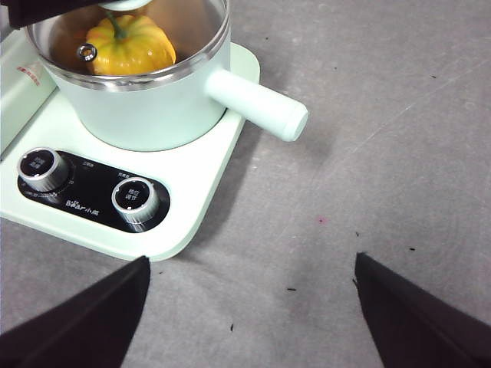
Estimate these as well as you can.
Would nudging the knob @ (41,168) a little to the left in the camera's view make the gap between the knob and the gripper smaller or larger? larger
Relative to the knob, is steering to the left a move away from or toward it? toward
